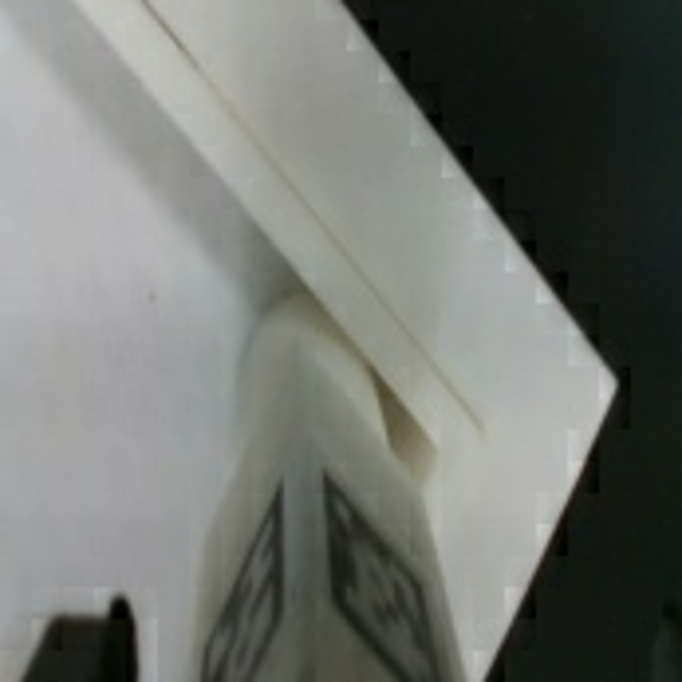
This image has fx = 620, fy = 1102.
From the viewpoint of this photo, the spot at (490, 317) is 5 in away.
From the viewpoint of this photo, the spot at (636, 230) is 6 in away.
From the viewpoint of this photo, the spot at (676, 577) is 7 in away.
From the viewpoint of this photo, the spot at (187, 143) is 5 in away.
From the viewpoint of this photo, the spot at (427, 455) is 5 in away.
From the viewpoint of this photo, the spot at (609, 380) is 5 in away.
